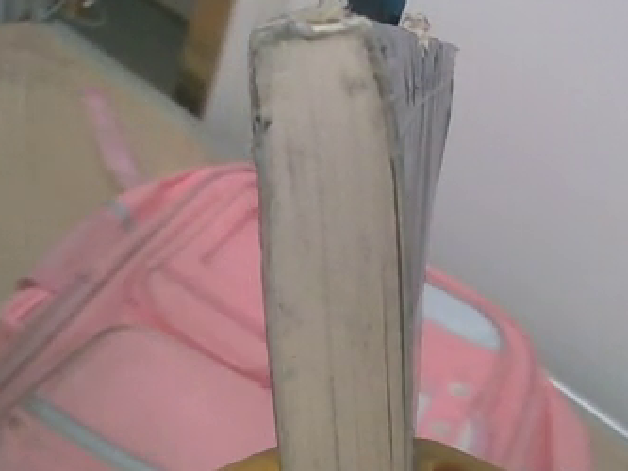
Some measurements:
d(the spot at [236, 104], the thin worn book @ [344, 328]): 82.0 cm
the thin worn book @ [344, 328] z-depth: 5.5 cm
camera range to the spot at [225, 419]: 41.4 cm
farther item, the spot at [236, 104] vs the spot at [610, 78]: The spot at [236, 104]
the spot at [593, 232] depth: 64.3 cm
depth reading for the spot at [500, 161]: 67.5 cm
the spot at [561, 236] depth estimate: 66.3 cm
